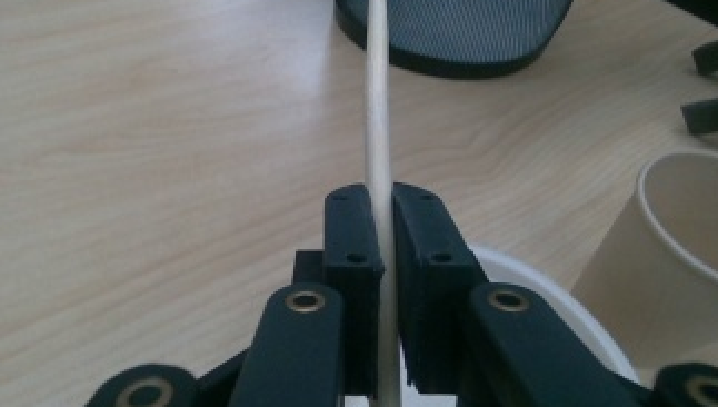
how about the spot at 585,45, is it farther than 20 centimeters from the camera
Yes.
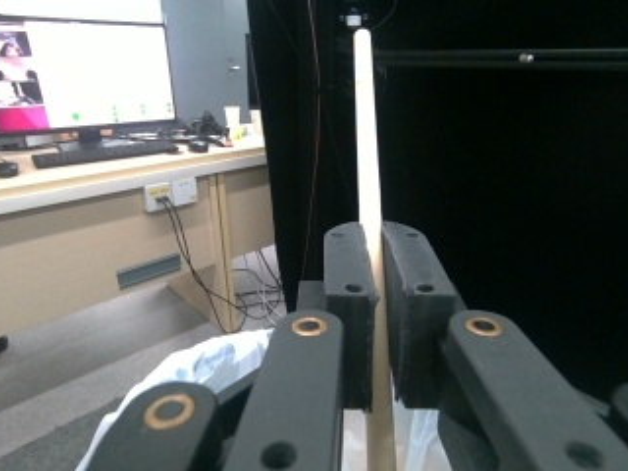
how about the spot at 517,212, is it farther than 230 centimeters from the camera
No.
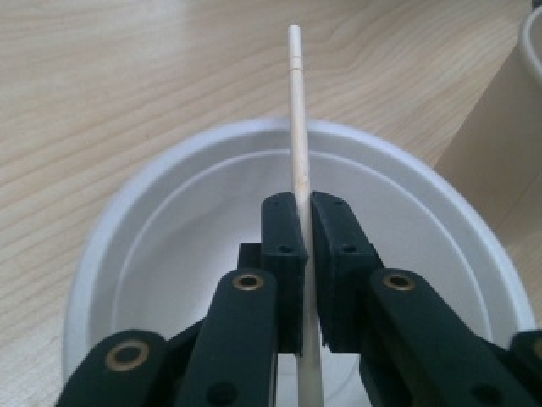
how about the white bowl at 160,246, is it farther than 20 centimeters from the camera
No.
